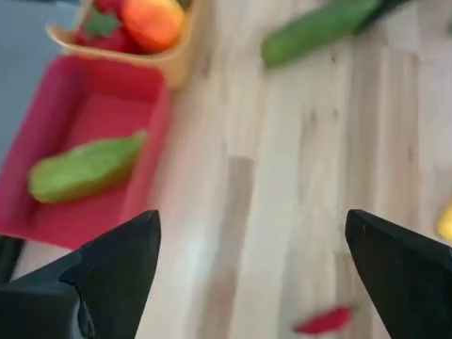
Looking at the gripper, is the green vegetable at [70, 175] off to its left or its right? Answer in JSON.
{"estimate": "left"}
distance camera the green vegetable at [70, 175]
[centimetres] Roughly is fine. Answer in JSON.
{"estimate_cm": 30}
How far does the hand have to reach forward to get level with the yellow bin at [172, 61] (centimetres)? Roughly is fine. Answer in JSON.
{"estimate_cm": 23}
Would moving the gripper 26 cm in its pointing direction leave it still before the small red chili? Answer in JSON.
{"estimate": false}
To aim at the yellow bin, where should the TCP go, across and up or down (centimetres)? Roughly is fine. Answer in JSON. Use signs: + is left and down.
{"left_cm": 6, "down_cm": -6}
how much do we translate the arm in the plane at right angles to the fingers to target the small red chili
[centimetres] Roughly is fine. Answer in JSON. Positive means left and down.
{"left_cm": -9, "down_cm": 17}
